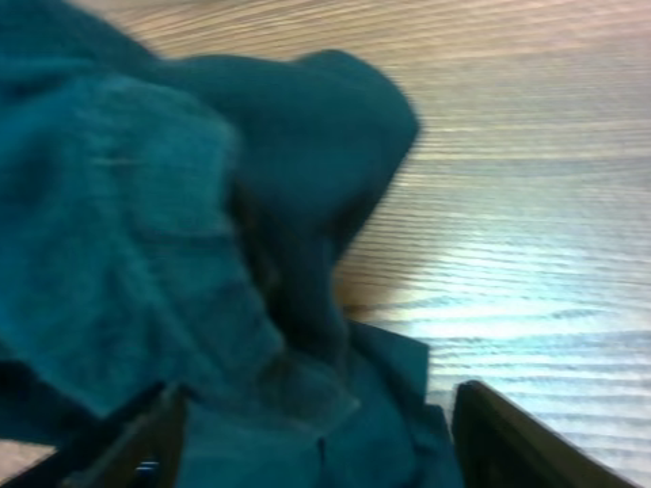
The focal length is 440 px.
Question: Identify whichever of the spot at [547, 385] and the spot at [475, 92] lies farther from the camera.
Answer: the spot at [475, 92]

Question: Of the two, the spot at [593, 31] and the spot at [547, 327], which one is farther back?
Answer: the spot at [593, 31]

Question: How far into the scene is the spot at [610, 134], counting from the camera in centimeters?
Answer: 28.2 centimeters

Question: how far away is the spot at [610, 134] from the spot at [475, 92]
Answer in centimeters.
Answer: 9.1 centimeters

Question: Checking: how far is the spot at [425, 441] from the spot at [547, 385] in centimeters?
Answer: 7.6 centimeters

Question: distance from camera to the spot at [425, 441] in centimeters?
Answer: 25.1 centimeters

